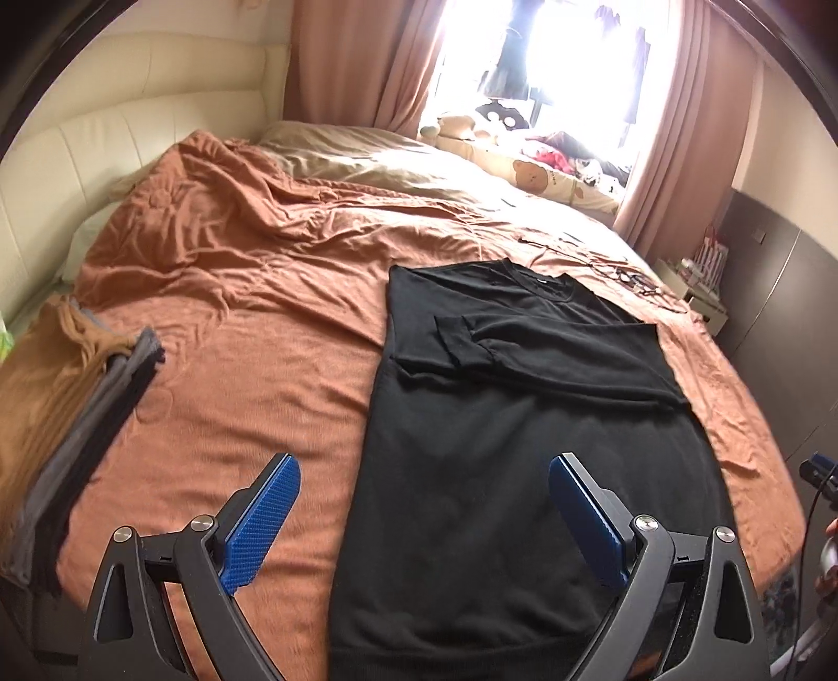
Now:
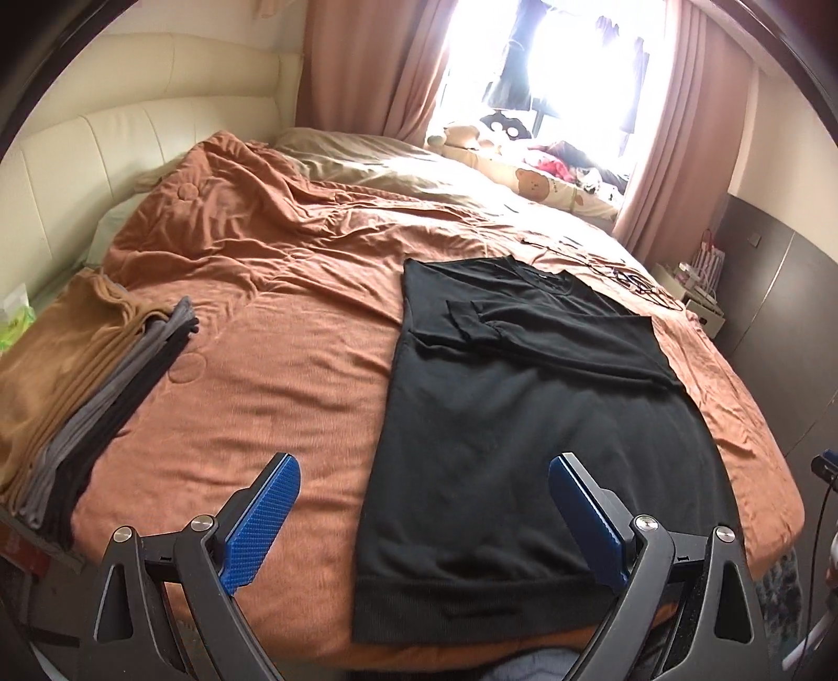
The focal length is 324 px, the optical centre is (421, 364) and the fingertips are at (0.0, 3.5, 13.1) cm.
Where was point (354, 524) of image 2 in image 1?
[327, 589]
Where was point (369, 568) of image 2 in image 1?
[341, 640]
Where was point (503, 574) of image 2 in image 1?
[484, 642]
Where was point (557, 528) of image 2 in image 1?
[547, 585]
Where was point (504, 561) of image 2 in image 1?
[486, 628]
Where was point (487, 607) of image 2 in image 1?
[467, 674]
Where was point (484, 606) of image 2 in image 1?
[463, 674]
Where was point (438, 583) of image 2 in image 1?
[415, 654]
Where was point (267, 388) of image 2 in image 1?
[234, 432]
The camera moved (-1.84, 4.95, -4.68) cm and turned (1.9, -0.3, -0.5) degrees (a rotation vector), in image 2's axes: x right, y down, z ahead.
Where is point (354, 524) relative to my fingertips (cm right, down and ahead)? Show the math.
Match in image 1: (327, 589)
Lens distortion: too large to triangulate
Depth: about 24.2 cm
Right of the camera: about -5.6 cm
Down from the camera: about 13.3 cm
From the fingertips = (right, down, depth) - fingertips = (-5.6, 13.3, 24.2) - (0.0, 3.5, 13.1) = (-5.6, 9.8, 11.1) cm
Would the fingertips close on that exact spot? no
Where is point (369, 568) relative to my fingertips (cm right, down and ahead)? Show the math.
Match in image 1: (341, 640)
Lens distortion: too large to triangulate
Depth: about 20.3 cm
Right of the camera: about -3.9 cm
Down from the camera: about 15.1 cm
From the fingertips = (right, down, depth) - fingertips = (-3.9, 15.1, 20.3) - (0.0, 3.5, 13.1) = (-3.9, 11.6, 7.2) cm
Would the fingertips close on that exact spot? no
